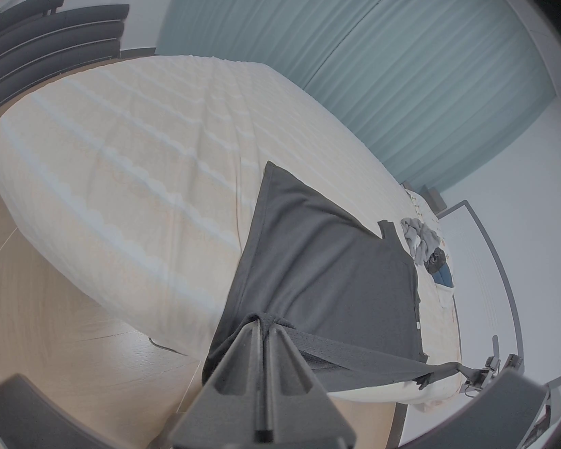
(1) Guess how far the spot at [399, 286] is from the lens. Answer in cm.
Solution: That's 41.1 cm.
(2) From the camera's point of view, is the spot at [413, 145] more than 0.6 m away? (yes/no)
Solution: yes
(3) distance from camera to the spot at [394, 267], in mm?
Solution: I'd estimate 435 mm.
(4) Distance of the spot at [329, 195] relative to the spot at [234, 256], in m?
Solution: I get 0.299 m.
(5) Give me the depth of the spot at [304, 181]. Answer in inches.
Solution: It's about 15.1 in away.
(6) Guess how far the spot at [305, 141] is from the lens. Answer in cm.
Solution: The depth is 51.3 cm.
